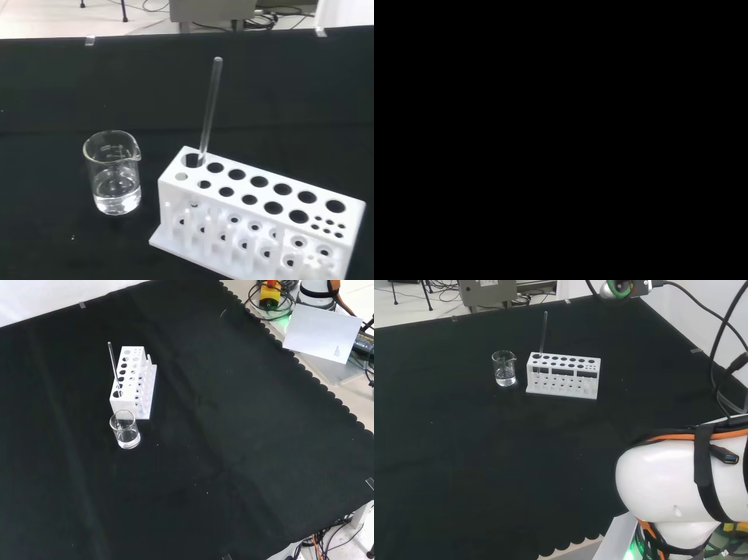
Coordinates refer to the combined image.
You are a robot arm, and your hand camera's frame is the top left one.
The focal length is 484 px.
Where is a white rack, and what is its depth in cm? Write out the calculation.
Pixel: (259, 232)
Edge pixels: (158, 201), (349, 260)
Apparent size = √((349 − 158)² + (260 − 201)²) = 200 px
Real size ≈ 23.1 cm
Depth = focal length × real size ÷ apparent size = 484 × 23.1 ÷ 200 = 55.9 cm
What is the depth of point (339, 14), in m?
1.435
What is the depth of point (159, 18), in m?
2.809
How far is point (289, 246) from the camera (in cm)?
53.9
